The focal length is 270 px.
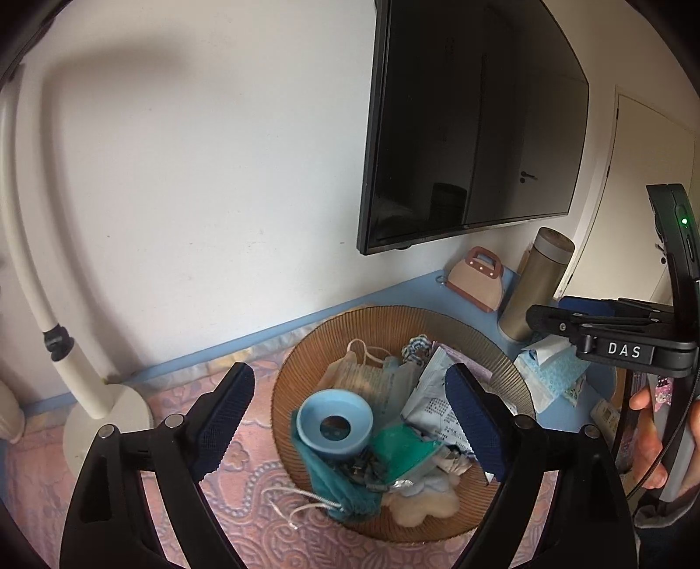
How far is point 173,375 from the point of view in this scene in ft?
0.966

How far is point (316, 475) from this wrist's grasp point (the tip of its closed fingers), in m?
0.108

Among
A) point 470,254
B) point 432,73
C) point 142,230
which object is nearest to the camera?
point 432,73

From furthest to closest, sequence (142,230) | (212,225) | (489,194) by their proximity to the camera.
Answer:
(489,194) → (212,225) → (142,230)

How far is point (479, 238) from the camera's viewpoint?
23.95 inches

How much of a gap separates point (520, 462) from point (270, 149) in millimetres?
315

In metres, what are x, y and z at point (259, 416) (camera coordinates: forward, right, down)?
(0.266, -0.098, 0.139)

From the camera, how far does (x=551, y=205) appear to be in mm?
567

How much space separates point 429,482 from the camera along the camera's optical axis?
0.180m

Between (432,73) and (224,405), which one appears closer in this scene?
(224,405)

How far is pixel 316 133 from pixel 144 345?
35.0 centimetres

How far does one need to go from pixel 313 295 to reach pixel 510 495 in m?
0.383

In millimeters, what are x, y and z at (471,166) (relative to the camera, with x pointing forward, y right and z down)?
(299, 164, -165)

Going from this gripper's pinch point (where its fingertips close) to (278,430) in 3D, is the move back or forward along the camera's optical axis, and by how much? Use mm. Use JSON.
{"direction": "forward", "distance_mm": 64}

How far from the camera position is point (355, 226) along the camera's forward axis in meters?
0.386

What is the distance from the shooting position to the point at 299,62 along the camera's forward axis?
0.680 feet

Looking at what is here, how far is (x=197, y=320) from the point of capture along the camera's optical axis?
31.6 cm

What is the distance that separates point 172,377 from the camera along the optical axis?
11.46 inches

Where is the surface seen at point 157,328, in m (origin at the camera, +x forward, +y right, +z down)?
(0.285, -0.246, 0.047)

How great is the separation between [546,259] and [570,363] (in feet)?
0.542

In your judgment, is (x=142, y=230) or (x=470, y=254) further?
(x=470, y=254)

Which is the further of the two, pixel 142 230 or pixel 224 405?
pixel 142 230

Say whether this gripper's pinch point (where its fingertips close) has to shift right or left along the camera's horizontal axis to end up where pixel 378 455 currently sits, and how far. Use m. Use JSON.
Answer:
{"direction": "right", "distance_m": 0.027}

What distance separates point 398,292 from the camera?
49.5 cm

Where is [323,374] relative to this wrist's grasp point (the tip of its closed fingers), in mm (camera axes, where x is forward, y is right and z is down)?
(153, -25, 55)

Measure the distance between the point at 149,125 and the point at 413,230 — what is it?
1.018 ft

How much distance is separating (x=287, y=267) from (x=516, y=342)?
15.80 inches
